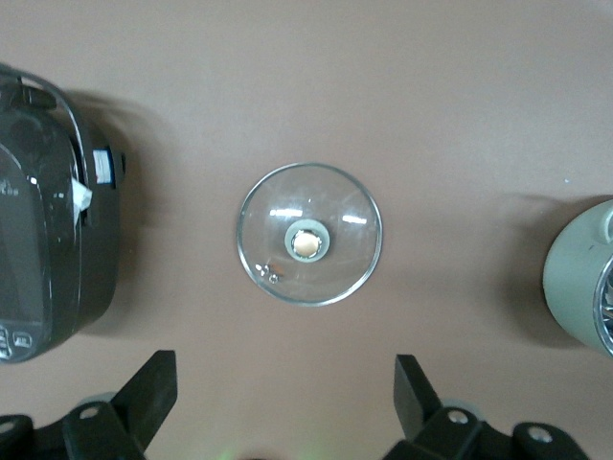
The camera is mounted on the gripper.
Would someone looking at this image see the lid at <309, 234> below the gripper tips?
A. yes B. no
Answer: B
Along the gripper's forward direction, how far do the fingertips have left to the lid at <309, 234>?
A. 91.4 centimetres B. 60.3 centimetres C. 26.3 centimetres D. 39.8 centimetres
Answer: D
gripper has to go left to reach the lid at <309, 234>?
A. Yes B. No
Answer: B
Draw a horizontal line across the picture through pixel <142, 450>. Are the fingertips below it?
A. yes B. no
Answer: B
